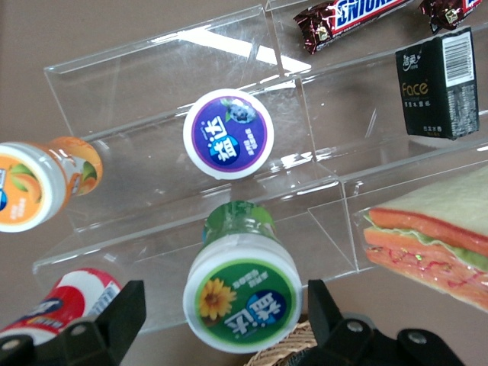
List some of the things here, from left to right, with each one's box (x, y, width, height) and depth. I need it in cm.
orange gum bottle: [0, 136, 103, 97], 17.4 cm
red can: [0, 268, 121, 77], 18.6 cm
clear acrylic display stand: [34, 1, 454, 331], 35.3 cm
wicker basket: [245, 321, 71, 45], 35.5 cm
clear acrylic display stand: [265, 0, 221, 75], 32.7 cm
brown candy bar: [294, 0, 118, 54], 28.5 cm
wrapped sandwich: [364, 166, 124, 145], 16.6 cm

